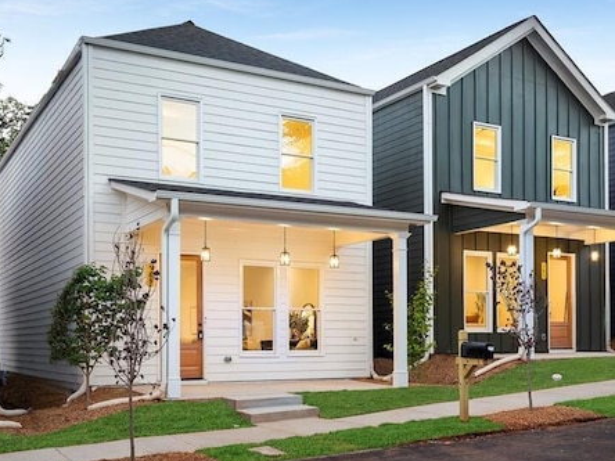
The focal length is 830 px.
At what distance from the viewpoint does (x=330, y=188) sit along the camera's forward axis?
54.4ft

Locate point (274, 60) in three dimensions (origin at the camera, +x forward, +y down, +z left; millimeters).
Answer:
(17219, -3543, 676)

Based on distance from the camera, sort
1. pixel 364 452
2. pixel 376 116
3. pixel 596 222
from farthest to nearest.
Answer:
pixel 376 116 → pixel 596 222 → pixel 364 452

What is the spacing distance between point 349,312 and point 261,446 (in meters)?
7.44

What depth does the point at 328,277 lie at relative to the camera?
53.8 feet

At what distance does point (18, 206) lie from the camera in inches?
816

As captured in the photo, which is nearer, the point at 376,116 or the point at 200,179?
the point at 200,179

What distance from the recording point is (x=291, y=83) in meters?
16.3

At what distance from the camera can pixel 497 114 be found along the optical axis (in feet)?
61.8

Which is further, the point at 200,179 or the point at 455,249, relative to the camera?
the point at 455,249

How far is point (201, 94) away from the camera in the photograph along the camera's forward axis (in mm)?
15395

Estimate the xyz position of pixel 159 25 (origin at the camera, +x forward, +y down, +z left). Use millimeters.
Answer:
(17397, -4294, 3087)

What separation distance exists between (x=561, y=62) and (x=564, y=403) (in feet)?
33.2

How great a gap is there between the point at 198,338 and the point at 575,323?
31.2ft

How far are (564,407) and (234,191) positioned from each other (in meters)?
7.05

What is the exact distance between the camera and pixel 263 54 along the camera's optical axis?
17395mm

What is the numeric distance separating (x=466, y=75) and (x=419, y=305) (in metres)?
5.40

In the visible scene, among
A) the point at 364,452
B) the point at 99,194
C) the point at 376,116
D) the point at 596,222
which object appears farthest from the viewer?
the point at 376,116

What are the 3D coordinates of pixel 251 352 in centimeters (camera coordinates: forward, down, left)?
(1553, 227, 105)

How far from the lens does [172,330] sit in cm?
1273

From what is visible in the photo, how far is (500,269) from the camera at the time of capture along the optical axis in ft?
59.4

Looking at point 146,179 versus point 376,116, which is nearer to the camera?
point 146,179

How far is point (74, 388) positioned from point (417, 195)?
8.13 metres
